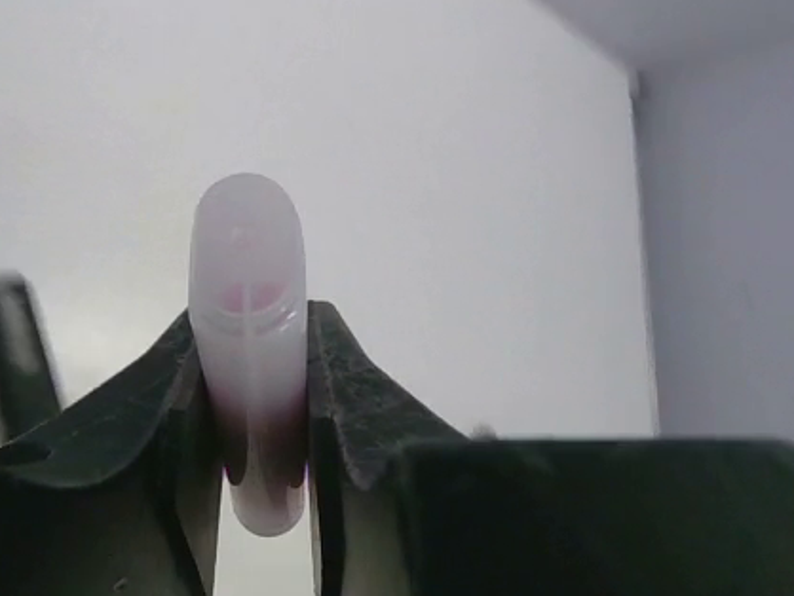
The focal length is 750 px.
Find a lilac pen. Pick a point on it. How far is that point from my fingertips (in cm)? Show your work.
Where the fingertips would meet: at (266, 312), depth ≈ 14.9 cm
Lilac pen: at (245, 325), depth ≈ 10.4 cm
Ahead = object depth - fingertip depth = 10.4 - 14.9 = -4.5 cm
Right of the fingertips ≈ -0.1 cm
Down from the fingertips ≈ -0.3 cm
Straight-line distance = √(ahead² + right² + down²) = √((-4.5)² + (-0.1)² + (-0.3)²) = 4.5 cm
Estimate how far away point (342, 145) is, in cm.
47.3
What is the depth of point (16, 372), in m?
0.30
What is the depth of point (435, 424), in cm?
8.1
